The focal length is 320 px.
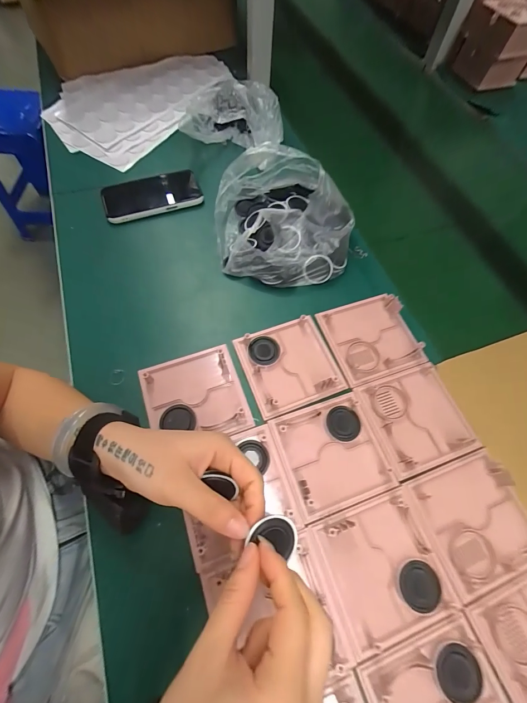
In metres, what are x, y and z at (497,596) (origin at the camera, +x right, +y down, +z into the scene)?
(0.214, 0.224, 0.289)

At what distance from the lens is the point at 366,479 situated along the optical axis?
33.1 centimetres

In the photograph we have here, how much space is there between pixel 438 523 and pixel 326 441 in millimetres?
132

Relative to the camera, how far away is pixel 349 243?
47.0cm

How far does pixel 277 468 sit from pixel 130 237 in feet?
1.317

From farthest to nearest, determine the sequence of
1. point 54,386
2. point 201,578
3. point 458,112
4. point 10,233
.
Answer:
point 10,233, point 458,112, point 54,386, point 201,578

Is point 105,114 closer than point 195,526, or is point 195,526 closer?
point 195,526

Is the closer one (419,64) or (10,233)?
(419,64)

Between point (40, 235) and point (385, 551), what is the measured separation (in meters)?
1.789

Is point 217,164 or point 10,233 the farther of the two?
point 10,233

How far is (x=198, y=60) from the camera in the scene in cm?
69.8

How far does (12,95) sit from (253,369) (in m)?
1.463

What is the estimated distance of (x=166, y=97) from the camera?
63.1cm

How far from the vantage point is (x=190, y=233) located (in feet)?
1.578

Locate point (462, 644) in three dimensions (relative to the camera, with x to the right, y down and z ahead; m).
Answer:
(0.171, 0.252, 0.272)

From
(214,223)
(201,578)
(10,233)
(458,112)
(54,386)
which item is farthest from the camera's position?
(10,233)

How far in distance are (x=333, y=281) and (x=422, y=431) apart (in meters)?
0.227

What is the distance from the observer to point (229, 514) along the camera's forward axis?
213mm

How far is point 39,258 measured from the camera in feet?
4.939

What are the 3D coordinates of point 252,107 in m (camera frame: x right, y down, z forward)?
(-0.021, -0.438, 0.568)

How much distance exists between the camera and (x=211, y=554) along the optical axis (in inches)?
11.54

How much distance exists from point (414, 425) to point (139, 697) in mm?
354

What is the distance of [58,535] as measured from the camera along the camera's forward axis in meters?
0.351
